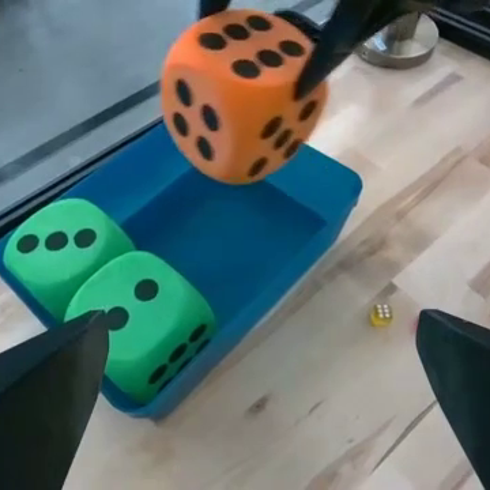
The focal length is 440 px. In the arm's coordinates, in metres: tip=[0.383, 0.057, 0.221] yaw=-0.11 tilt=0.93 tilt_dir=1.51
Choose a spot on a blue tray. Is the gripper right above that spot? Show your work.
Blue tray: pixel (241, 236)
Where the gripper would land: (261, 462)
Error right in the picture ≈ -0.011 m
Error up in the picture ≈ 0.193 m
Picture right, in the arm's axes = (cos(yaw), sin(yaw)) = (cos(-0.11), sin(-0.11)) = (0.994, -0.110)
Picture up, in the arm's axes = (-sin(yaw), cos(yaw)) = (0.110, 0.994)
Move = error right × picture right + error up × picture up = -0.011 × (0.994, -0.110) + 0.193 × (0.110, 0.994) = (0.010, 0.193) m
Target = tip + move = (0.383, 0.057) + (0.010, 0.193) = (0.393, 0.250) m
Distance to move = √(0.010² + 0.193²) = 0.193 m
Lined up (within 0.02 m)? 0.193 ≥ 0.02, so no
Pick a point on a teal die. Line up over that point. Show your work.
Teal die: pixel (68, 238)
Where the gripper would land: (261, 462)
Error right in the picture ≈ -0.137 m
Error up in the picture ≈ 0.141 m
Picture right, in the arm's axes = (cos(yaw), sin(yaw)) = (cos(-0.11), sin(-0.11)) = (0.994, -0.110)
Picture up, in the arm's axes = (-sin(yaw), cos(yaw)) = (0.110, 0.994)
Move = error right × picture right + error up × picture up = -0.137 × (0.994, -0.110) + 0.141 × (0.110, 0.994) = (-0.121, 0.155) m
Target = tip + move = (0.383, 0.057) + (-0.121, 0.155) = (0.262, 0.212) m
Distance to move = √((-0.121)² + 0.155²) = 0.197 m
Lined up already (within 0.02 m)? 0.197 ≥ 0.02, so no
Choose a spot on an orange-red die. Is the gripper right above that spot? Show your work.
Orange-red die: pixel (238, 121)
Where the gripper would land: (261, 462)
Error right in the picture ≈ -0.007 m
Error up in the picture ≈ 0.149 m
Picture right, in the arm's axes = (cos(yaw), sin(yaw)) = (cos(-0.11), sin(-0.11)) = (0.994, -0.110)
Picture up, in the arm's axes = (-sin(yaw), cos(yaw)) = (0.110, 0.994)
Move = error right × picture right + error up × picture up = -0.007 × (0.994, -0.110) + 0.149 × (0.110, 0.994) = (0.009, 0.149) m
Target = tip + move = (0.383, 0.057) + (0.009, 0.149) = (0.392, 0.206) m
Distance to move = √(0.009² + 0.149²) = 0.149 m
Lined up (within 0.02 m)? 0.149 ≥ 0.02, so no
